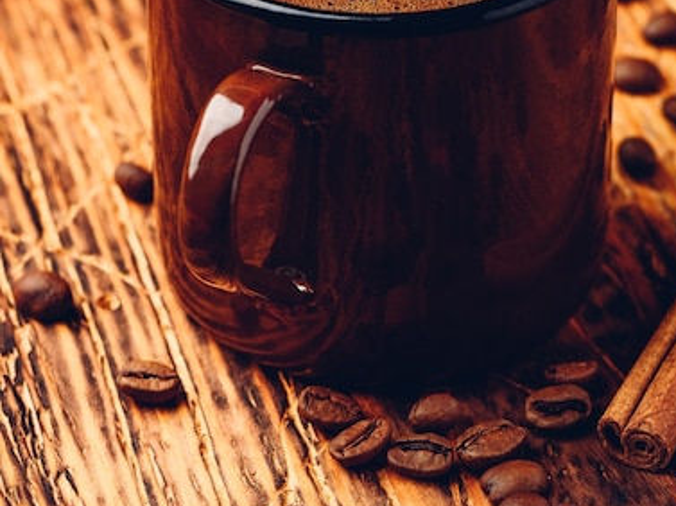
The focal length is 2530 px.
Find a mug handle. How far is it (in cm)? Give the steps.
Location: (259, 169)
Edges: (244, 293), (260, 65)
Size in the image = √((260 − 244)² + (293 − 65)²) = 229 px
Physical size ≈ 3.6 cm
Distance = focal length × physical size ÷ size in the image = 2530 × 3.6 ÷ 229 = 39.8 cm
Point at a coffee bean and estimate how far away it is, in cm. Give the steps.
Location: (488, 444)
Edges: (456, 456), (524, 427)
Size in the image = √((524 − 456)² + (456 − 427)²) = 74 px
Physical size ≈ 1.2 cm
Distance = focal length × physical size ÷ size in the image = 2530 × 1.2 ÷ 74 = 41.0 cm
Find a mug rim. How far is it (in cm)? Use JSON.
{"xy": [395, 18], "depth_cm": 38.7}
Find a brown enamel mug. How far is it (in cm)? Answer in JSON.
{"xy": [386, 94], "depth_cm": 39.6}
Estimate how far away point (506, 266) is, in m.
0.42
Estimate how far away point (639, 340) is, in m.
0.44
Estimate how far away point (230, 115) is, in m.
0.39
